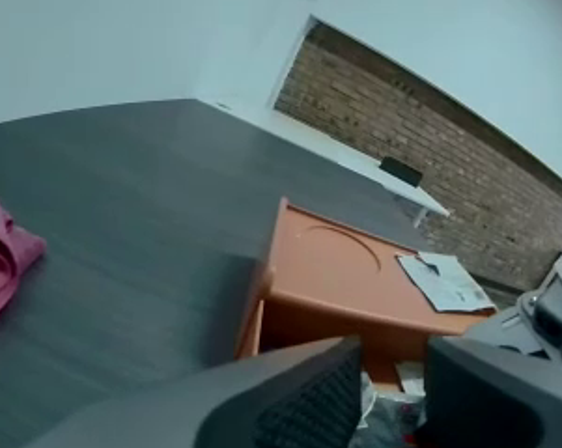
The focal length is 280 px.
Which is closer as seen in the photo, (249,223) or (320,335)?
(320,335)

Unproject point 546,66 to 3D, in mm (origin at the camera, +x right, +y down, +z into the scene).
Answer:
(1865, -1218, 1277)

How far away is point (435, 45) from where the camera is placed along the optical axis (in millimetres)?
1409

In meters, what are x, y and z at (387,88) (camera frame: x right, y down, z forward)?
(0.665, -0.925, 1.685)

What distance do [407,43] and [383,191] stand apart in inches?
47.23

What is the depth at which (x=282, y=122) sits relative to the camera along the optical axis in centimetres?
136.4

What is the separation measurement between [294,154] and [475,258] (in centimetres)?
221.3

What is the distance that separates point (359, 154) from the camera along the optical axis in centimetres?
157.8

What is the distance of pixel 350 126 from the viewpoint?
182.5 cm

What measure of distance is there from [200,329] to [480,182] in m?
2.35

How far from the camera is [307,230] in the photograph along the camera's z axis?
0.918 feet

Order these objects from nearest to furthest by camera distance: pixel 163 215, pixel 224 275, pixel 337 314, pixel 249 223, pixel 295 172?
pixel 337 314 < pixel 224 275 < pixel 163 215 < pixel 249 223 < pixel 295 172

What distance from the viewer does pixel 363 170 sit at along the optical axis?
1.15 m

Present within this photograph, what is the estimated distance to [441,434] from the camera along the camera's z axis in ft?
0.24

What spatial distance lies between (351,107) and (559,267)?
1.88m

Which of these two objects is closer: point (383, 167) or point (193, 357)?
point (193, 357)

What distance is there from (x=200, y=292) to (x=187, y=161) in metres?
0.31

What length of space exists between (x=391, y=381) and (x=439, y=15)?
2.02 m

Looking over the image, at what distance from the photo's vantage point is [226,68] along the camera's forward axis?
1.16 m

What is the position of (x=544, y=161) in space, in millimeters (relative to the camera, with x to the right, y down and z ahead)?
(2091, -512, 1585)

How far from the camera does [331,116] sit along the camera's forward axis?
181.4cm

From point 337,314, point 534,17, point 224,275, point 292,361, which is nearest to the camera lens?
point 292,361

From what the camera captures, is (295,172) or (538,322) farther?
(295,172)
